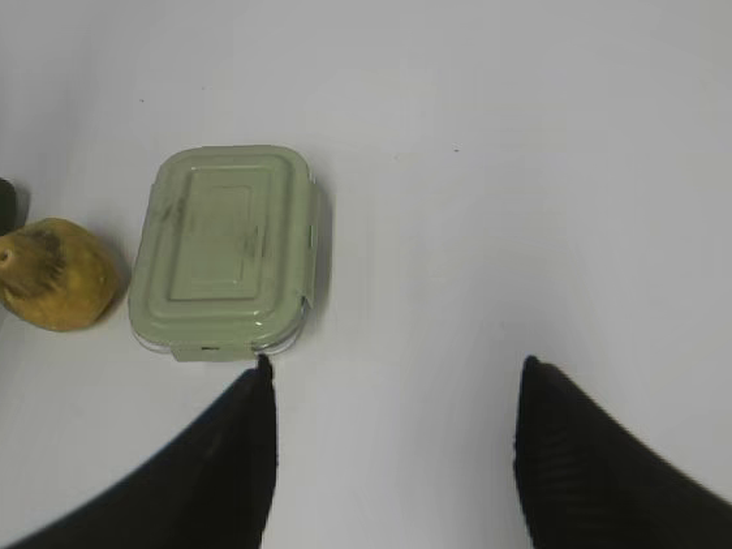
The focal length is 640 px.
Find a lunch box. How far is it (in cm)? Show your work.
Pixel: (228, 252)
Edge pixels: (139, 249), (317, 257)
Size in pixels = √((317 − 139)² + (257 − 249)²) = 178 px
Real size ≈ 10.7 cm
Distance = focal length × real size / size in pixels = 640 × 10.7 / 178 = 38.5 cm
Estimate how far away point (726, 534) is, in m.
0.069
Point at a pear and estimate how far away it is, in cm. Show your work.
Pixel: (52, 273)
Edge pixels: (37, 222), (72, 330)
Size in pixels = √((72 − 37)² + (330 − 222)²) = 114 px
Real size ≈ 6.9 cm
Distance = focal length × real size / size in pixels = 640 × 6.9 / 114 = 38.7 cm
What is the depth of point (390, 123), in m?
0.504
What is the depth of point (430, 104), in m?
0.512
